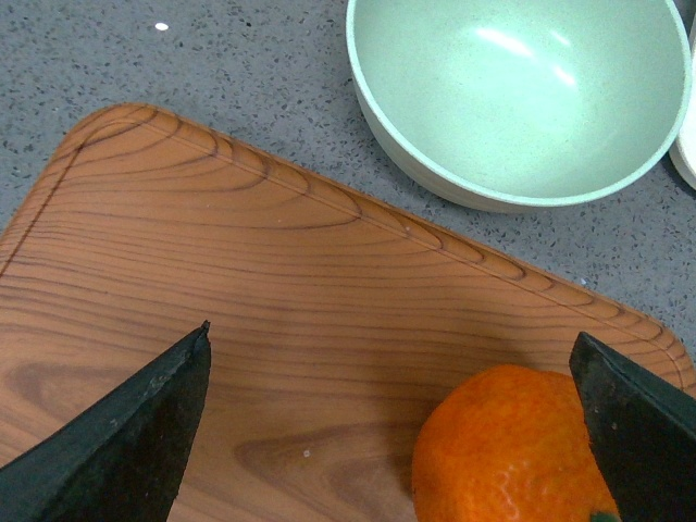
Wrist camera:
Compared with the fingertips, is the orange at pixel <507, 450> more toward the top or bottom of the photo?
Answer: bottom
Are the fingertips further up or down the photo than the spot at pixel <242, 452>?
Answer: up
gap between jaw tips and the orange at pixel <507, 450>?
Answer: 4.7 centimetres
